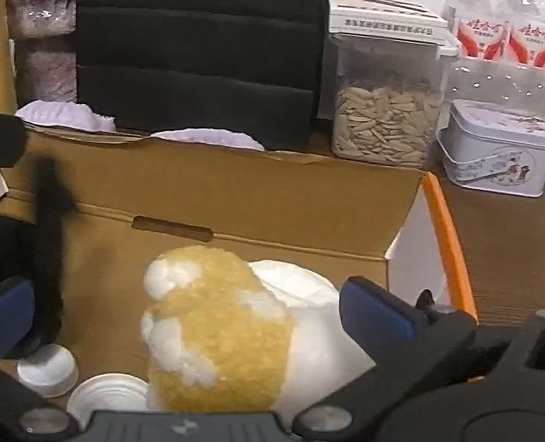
Between the surface at 224,71 and the surface at 163,194, the object deeper in the scene is the surface at 224,71.
The actual distance between the surface at 224,71 and the surface at 163,194 is close to 17.4 centimeters.
Measured in 3D, the distance from the surface at 172,143 to the surface at 41,364 is 15.9 centimeters.
The straight-line distance between the surface at 524,79 and the surface at 147,174 is 39.5 centimeters.
In camera coordinates, the surface at 147,174 has a depth of 31.3 centimeters.
In the depth comparison of the surface at 524,79 and the surface at 172,143, the closer one is the surface at 172,143.
